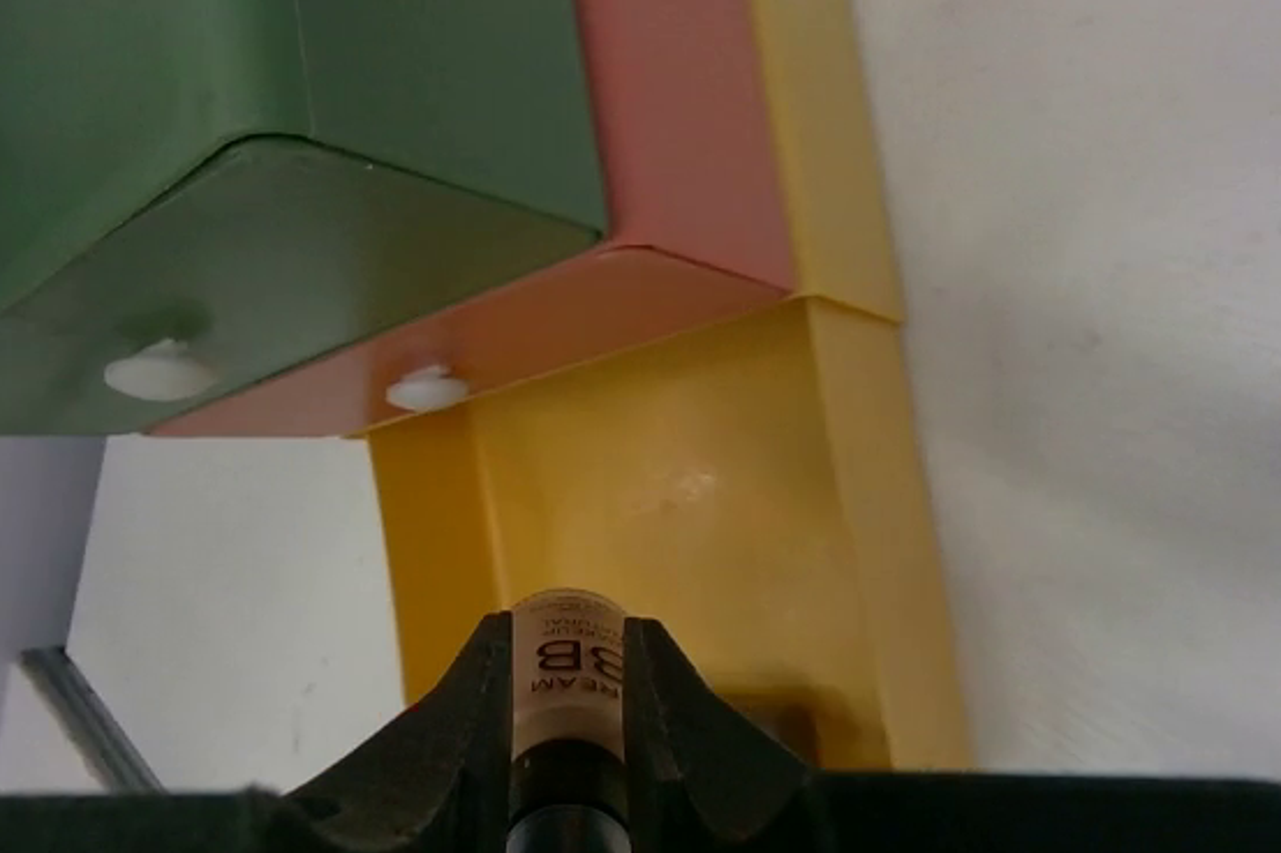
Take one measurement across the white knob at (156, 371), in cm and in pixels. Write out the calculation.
Actual span ≈ 2.0 cm
Endpoints: (105, 371), (213, 371)
Apparent span = 213 − 105 = 108 px
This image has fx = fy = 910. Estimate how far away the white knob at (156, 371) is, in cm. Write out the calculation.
Distance from the camera = focal length × actual span / apparent span = 910 × 2.0 / 108 = 16.9 cm
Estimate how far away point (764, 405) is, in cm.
30.0
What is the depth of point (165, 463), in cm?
55.2
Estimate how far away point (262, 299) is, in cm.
16.0
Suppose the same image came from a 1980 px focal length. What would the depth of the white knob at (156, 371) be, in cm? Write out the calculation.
Distance from the camera = focal length × actual span / apparent span = 1980 × 2.0 / 108 = 36.7 cm
